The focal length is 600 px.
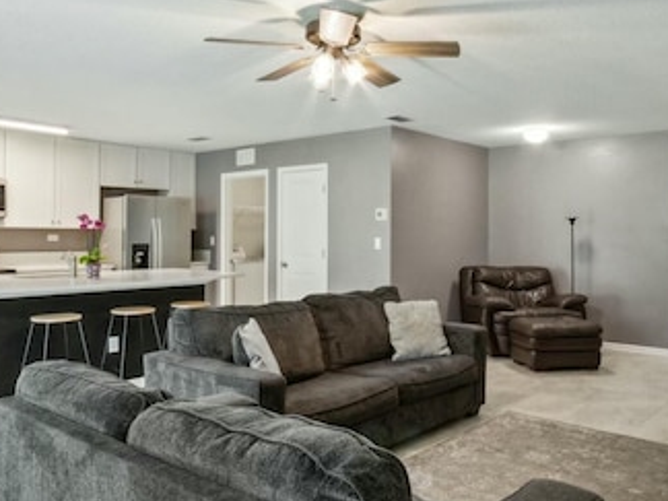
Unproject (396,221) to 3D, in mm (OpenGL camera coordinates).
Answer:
(658, 302, -6143)

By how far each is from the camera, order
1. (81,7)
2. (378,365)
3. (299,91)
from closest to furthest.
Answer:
(81,7) → (378,365) → (299,91)

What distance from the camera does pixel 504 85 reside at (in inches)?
172

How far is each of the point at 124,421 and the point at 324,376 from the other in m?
2.24

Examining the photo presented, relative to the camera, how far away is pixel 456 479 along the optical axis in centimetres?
313

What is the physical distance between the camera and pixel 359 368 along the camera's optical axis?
3869 mm

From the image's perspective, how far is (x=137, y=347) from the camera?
520cm

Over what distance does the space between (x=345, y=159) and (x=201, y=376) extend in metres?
3.81

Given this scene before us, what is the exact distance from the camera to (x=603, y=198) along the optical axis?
21.6 feet

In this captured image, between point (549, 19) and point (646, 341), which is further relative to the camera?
point (646, 341)

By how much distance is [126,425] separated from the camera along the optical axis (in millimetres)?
1491

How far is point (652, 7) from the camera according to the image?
2790 millimetres

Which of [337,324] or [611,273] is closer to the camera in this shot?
[337,324]

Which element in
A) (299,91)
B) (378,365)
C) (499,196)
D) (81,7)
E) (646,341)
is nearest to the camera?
(81,7)

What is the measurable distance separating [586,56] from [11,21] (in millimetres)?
3268

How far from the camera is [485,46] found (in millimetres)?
3459

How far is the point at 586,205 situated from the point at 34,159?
20.2 feet

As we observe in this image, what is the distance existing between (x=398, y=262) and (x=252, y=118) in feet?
6.72

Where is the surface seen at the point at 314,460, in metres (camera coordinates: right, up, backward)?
(-0.03, -0.38, -1.11)

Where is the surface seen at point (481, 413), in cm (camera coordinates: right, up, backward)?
(105, -115, -425)

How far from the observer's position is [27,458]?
163cm

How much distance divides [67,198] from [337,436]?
6631 millimetres
